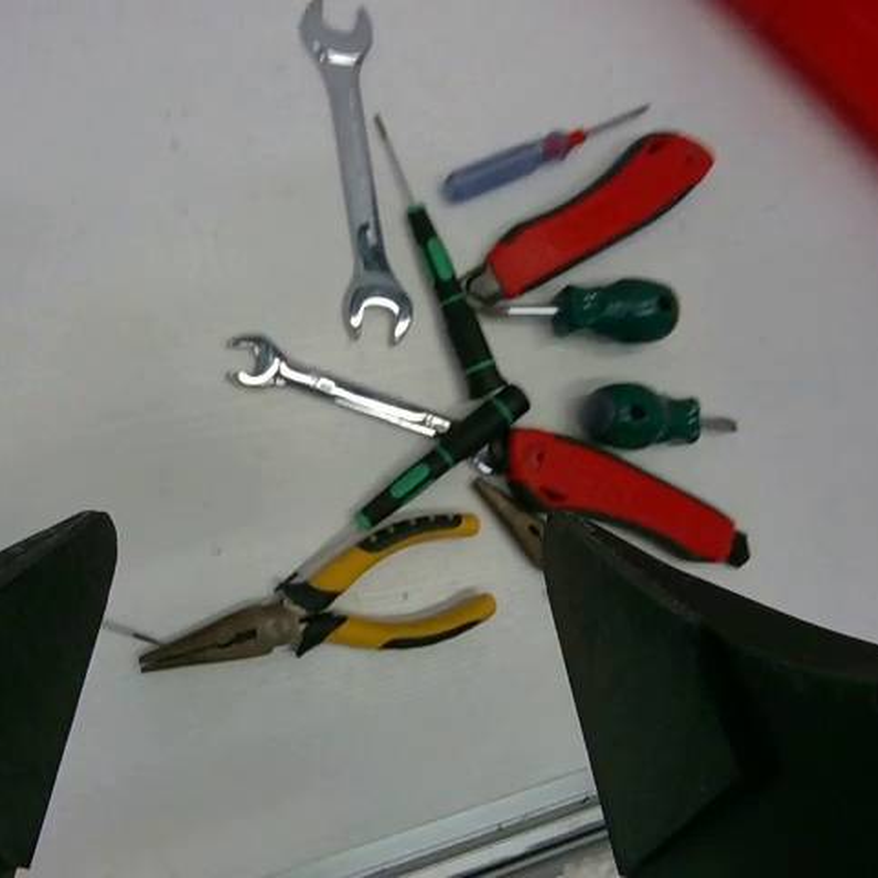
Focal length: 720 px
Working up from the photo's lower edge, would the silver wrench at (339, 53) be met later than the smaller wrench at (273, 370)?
yes
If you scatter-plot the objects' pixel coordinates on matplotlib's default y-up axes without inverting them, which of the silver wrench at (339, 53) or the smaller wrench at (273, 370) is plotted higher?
the smaller wrench
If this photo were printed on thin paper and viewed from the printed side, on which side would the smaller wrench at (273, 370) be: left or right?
left
